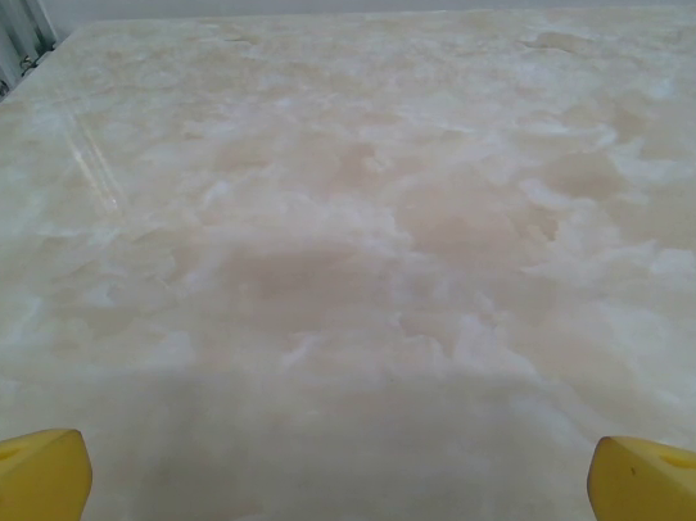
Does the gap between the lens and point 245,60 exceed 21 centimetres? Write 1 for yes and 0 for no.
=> 1
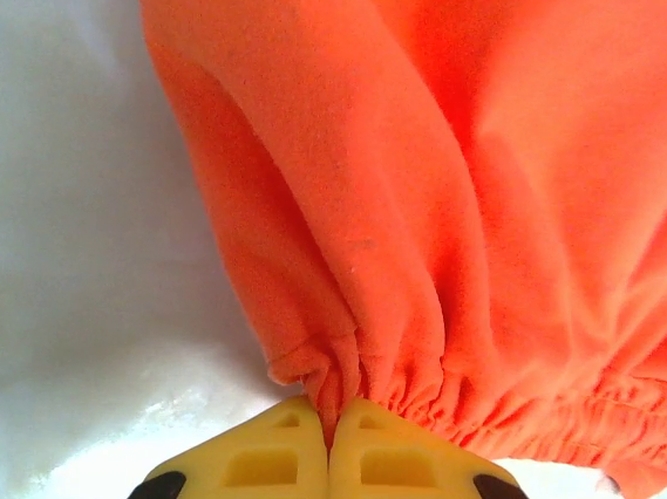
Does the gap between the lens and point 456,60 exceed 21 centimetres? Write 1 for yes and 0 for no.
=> 0
